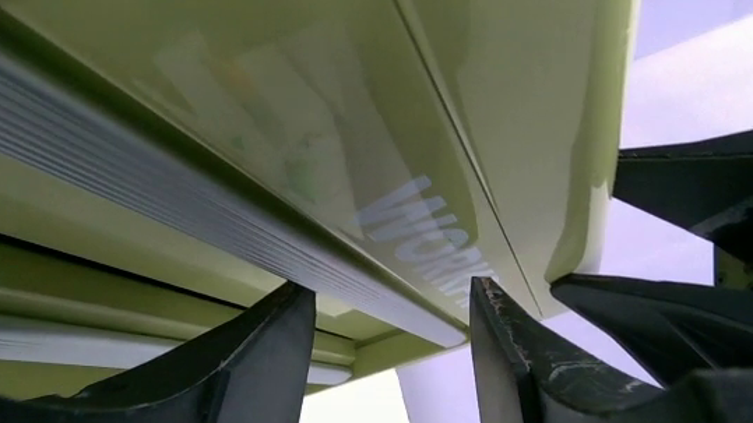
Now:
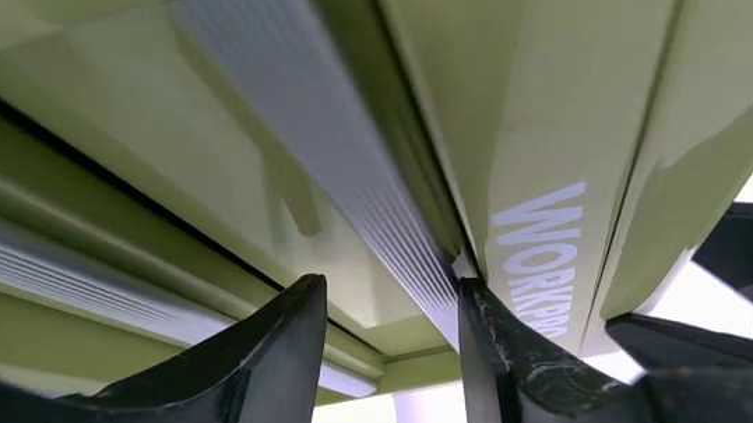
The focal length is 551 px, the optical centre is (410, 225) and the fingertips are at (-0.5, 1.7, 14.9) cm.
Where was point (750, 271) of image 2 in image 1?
[699, 209]
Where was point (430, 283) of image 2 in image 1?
[334, 280]
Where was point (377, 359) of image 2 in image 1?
[348, 346]
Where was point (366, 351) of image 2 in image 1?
[335, 340]
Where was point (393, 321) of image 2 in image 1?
[344, 312]
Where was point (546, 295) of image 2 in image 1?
[464, 273]
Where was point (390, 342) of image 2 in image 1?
[356, 328]
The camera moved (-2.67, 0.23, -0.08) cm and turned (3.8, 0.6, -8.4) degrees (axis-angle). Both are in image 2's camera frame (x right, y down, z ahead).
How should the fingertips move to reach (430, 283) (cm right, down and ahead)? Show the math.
Same point in image 1: (334, 280)
Lens distortion: small
With the camera's turn undone = (334, 280) rotated by (-3.8, -0.6, 8.4) degrees = (317, 305)
Disparity in x = 317 - 430 = -113 px
Pixels from centre = 317 - 410 = -93 px
Depth = (focal length * move right - pixels from centre * move ahead) / disparity = (551 * (-2.67) - (-93) * (-0.08)) / (-113) = (-1471.17 - 7.44) / (-113) = -1478.61 / (-113) = 13.1 cm
Right of the camera = (x - centre x) * depth / focal length = (430 - 410) * 13.1 / 551 = 0.5 cm
Down from the camera = (y - centre y) * depth / focal length = (283 - 225) * 13.1 / 551 = 1.4 cm
From the fingertips = (right, down, depth) - fingertips = (0.5, 1.4, 13.1) - (-0.5, 1.7, 14.9) = (1.0, -0.3, -1.8) cm
Between the fingers? maybe
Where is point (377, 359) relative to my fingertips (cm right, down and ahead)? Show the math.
Same point in image 1: (348, 346)
Lens distortion: small
With the camera's turn undone = (348, 346) rotated by (-3.8, -0.6, 8.4) degrees = (321, 374)
Disparity in x = 321 - 377 = -56 px
Pixels from centre = 321 - 410 = -89 px
Depth = (focal length * move right - pixels from centre * move ahead) / disparity = (551 * (-2.67) - (-89) * (-0.08)) / (-56) = (-1471.17 - 7.12) / (-56) = -1478.29 / (-56) = 26.4 cm
Right of the camera = (x - centre x) * depth / focal length = (377 - 410) * 26.4 / 551 = -1.6 cm
Down from the camera = (y - centre y) * depth / focal length = (359 - 225) * 26.4 / 551 = 6.4 cm
From the fingertips = (right, down, depth) - fingertips = (-1.6, 6.4, 26.4) - (-0.5, 1.7, 14.9) = (-1.1, 4.7, 11.5) cm
Between the fingers? no
